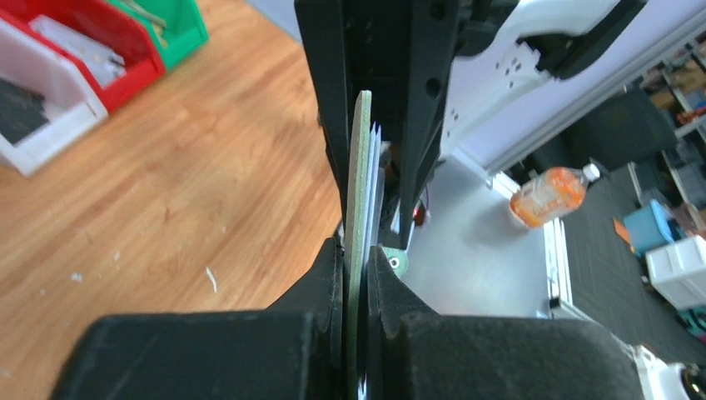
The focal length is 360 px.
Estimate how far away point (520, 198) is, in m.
0.884
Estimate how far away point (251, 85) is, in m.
0.650
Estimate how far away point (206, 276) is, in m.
0.445
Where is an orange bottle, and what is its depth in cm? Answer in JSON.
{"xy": [550, 196], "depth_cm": 82.1}
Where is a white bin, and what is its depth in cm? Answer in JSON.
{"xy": [678, 260], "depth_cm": 287.7}
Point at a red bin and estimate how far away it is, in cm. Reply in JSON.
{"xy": [118, 37], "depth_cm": 50.0}
